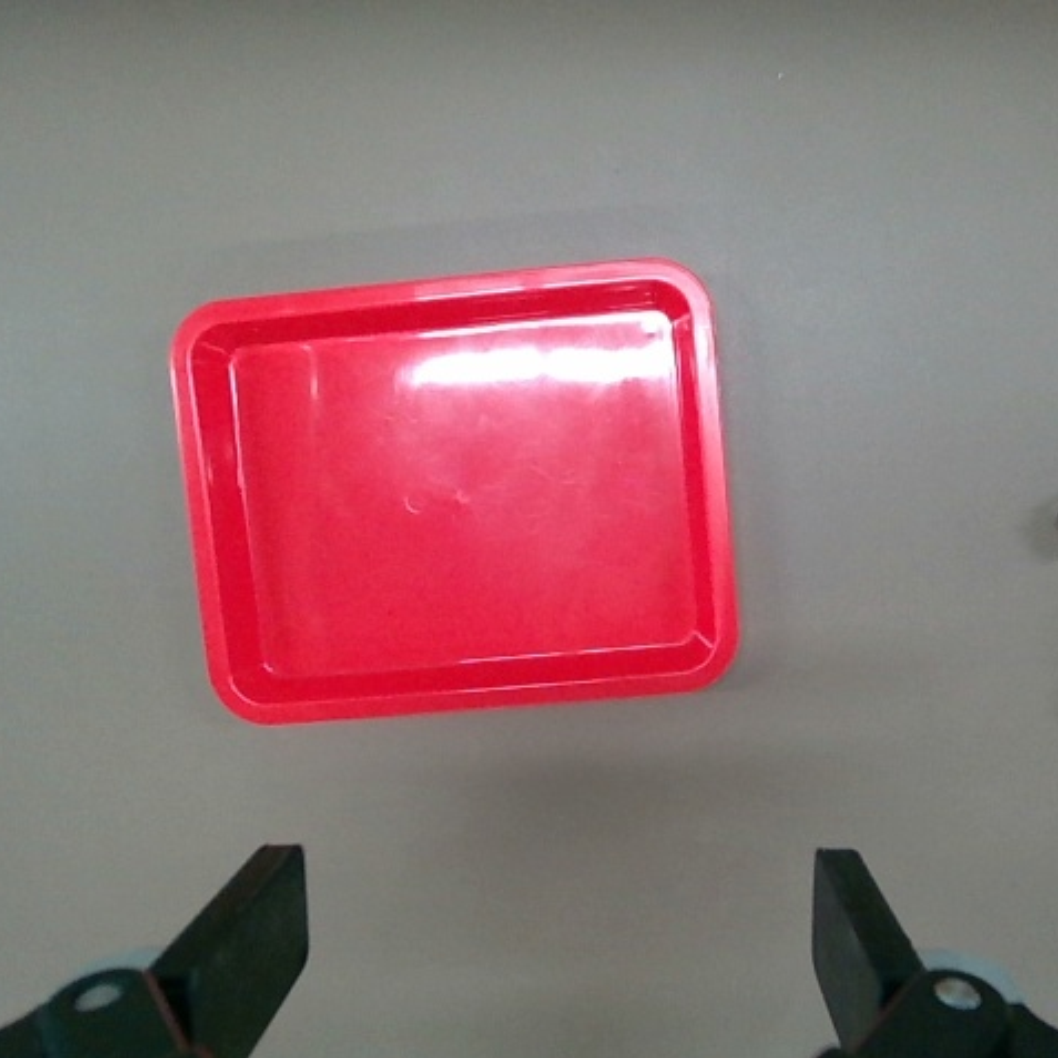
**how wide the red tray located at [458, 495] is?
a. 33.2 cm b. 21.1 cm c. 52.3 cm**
a

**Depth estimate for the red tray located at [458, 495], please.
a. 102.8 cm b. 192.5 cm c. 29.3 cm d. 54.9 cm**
d

